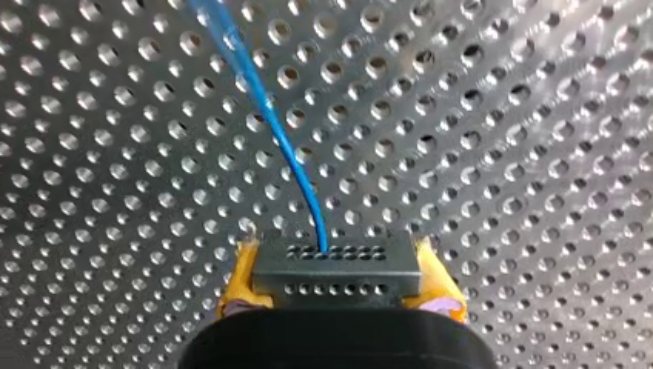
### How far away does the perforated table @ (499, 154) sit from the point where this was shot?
222 millimetres.

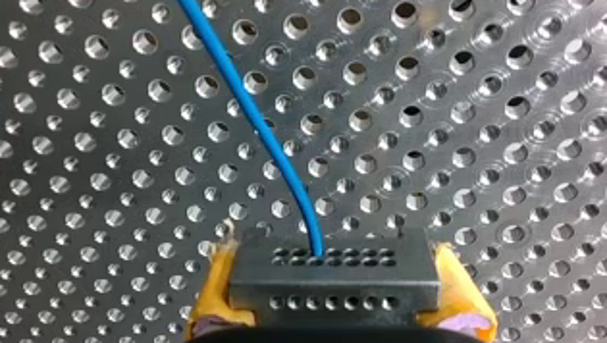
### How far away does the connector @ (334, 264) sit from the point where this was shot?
120 millimetres.

